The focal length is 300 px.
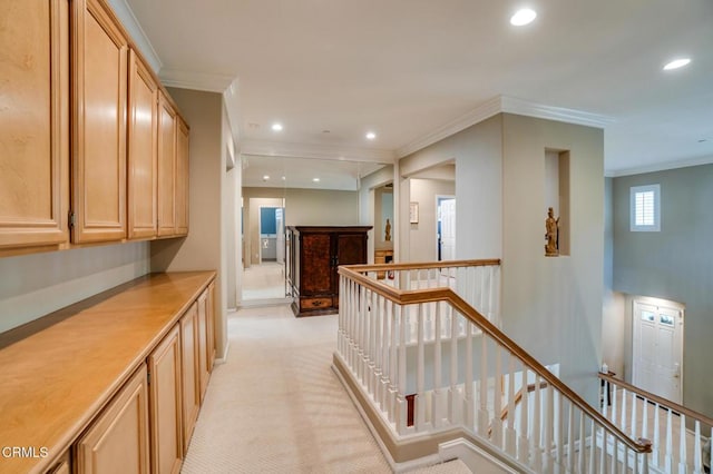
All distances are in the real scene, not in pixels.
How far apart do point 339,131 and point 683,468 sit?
5.41 metres

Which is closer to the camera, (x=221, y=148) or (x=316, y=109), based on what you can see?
(x=221, y=148)

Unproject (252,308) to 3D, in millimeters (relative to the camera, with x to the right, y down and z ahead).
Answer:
(-1761, 1215, 5062)

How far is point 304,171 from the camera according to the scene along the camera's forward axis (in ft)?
17.9

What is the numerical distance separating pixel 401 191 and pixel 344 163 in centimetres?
119

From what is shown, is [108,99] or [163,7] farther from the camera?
[163,7]

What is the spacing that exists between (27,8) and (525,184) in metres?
3.94

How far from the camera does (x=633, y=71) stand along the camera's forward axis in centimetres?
274

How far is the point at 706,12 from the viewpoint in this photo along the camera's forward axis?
1.99 metres

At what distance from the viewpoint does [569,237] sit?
3.77m

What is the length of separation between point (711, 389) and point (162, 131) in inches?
375

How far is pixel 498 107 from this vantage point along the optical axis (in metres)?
3.35

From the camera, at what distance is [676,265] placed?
6273 millimetres

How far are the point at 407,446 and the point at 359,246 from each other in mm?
3488

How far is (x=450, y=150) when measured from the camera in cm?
425

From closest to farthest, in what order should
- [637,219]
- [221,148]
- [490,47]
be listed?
[490,47]
[221,148]
[637,219]

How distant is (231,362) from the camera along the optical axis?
301cm

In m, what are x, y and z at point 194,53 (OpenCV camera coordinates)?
(-1.32, -1.49, 2.44)

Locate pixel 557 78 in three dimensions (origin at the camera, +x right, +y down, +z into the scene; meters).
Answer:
(1.94, -1.53, 2.89)

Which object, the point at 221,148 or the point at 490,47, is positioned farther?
the point at 221,148

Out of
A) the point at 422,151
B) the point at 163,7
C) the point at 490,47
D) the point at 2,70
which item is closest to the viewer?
the point at 2,70

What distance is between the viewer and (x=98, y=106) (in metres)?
1.29

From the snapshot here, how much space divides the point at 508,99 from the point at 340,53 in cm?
201
